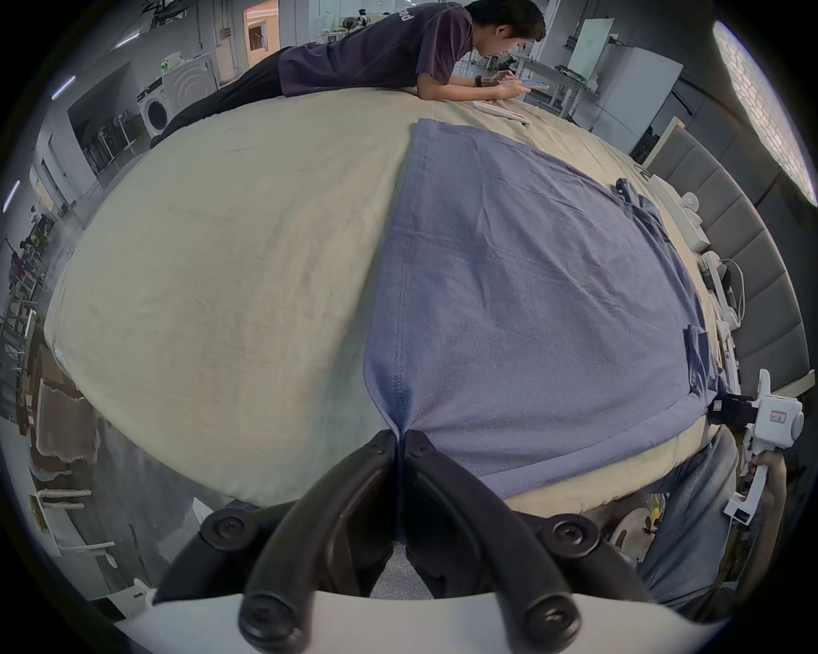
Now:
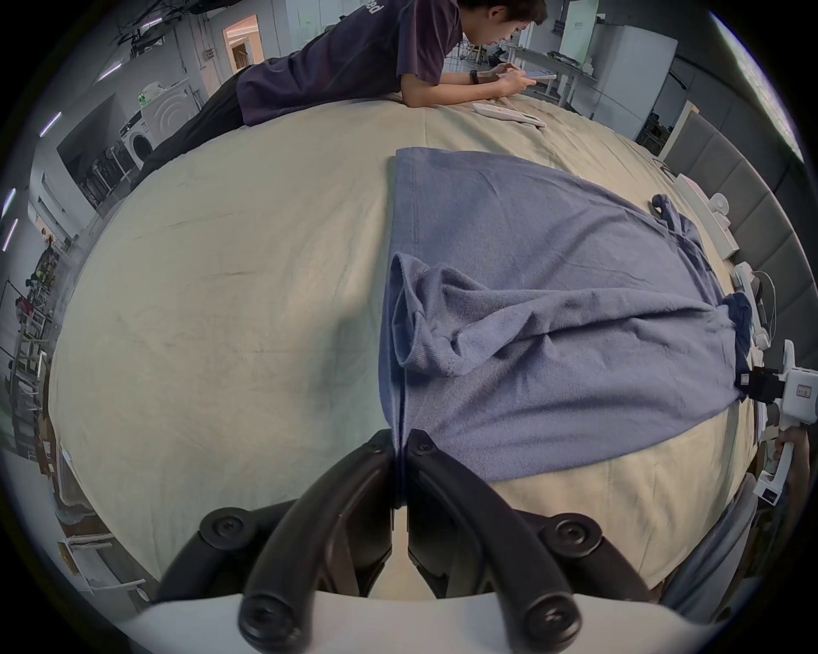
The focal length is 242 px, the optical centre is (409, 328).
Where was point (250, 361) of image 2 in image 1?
[313, 211]
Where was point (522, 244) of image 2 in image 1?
[492, 180]
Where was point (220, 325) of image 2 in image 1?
[290, 196]
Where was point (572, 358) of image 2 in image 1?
[523, 235]
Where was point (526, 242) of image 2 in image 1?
[495, 179]
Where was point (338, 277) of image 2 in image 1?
[377, 177]
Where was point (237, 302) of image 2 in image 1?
[305, 185]
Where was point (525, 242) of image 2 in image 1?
[494, 179]
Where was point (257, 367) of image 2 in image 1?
[318, 214]
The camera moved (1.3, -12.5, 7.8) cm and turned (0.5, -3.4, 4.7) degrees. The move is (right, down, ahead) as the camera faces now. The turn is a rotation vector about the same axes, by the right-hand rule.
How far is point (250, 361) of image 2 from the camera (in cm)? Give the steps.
In image 1: (313, 211)
Lens distortion: too large to triangulate
Depth ~ 13.3 cm
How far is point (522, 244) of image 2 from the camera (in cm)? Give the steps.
In image 1: (492, 180)
Lens distortion: too large to triangulate
Depth ~ 17.2 cm
